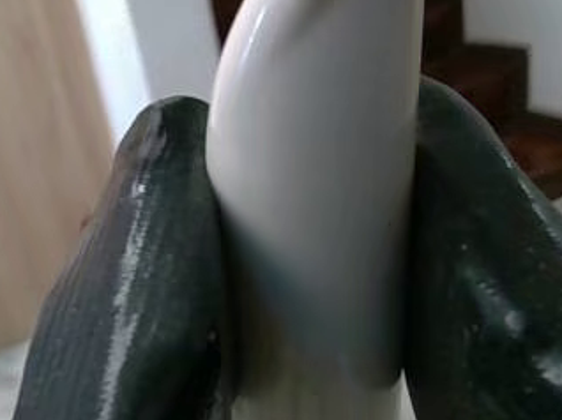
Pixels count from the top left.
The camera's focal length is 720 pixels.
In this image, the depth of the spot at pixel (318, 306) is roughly 7.2 cm.
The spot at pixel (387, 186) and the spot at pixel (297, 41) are 1.7 cm apart.
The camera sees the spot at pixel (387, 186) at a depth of 6.8 cm.
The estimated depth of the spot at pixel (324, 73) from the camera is 6.1 cm.
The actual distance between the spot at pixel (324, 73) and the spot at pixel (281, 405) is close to 3.9 cm.
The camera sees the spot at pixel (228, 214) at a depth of 6.9 cm.
